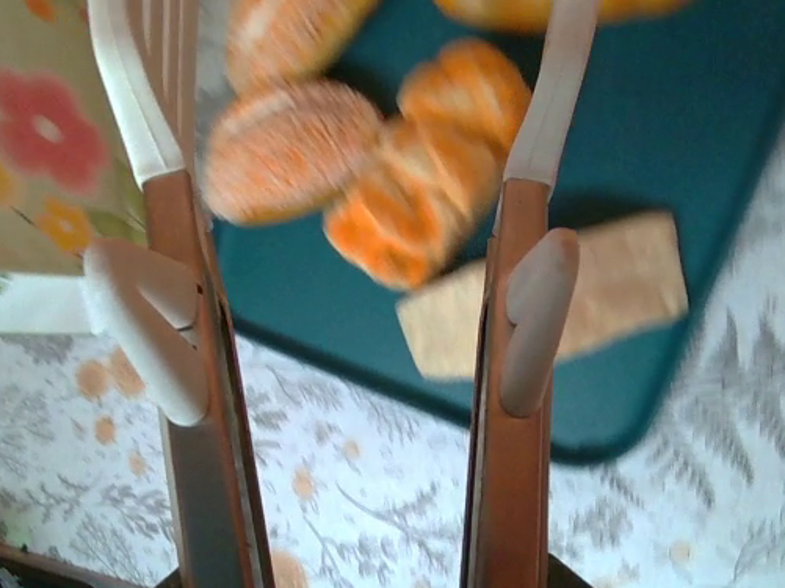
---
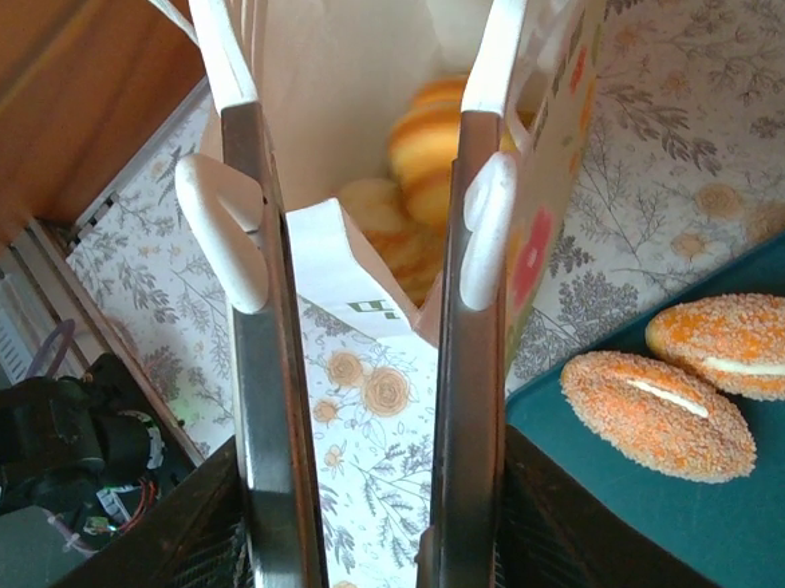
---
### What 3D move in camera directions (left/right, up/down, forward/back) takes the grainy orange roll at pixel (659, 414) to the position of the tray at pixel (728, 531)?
5 centimeters to the right, 8 centimeters down and 2 centimeters forward

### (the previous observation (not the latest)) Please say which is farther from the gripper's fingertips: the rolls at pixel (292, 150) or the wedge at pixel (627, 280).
the rolls

